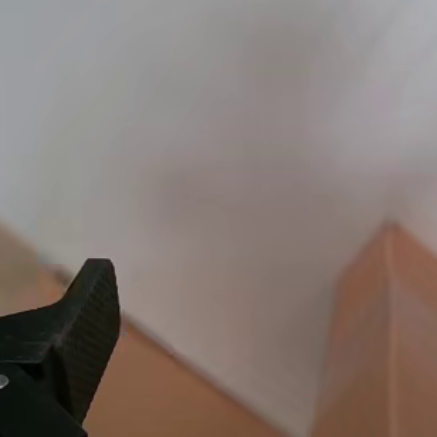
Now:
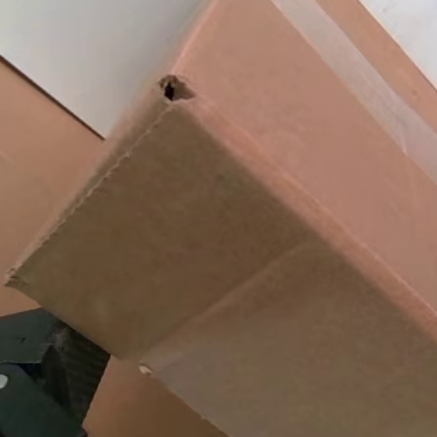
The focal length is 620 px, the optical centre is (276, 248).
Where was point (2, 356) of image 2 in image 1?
on the gripper
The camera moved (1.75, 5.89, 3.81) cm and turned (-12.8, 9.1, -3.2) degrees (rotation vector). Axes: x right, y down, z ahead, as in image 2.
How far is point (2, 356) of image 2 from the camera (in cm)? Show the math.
In image 1: it moves with the camera, so can't triangulate
Depth by eye: about 11.5 cm
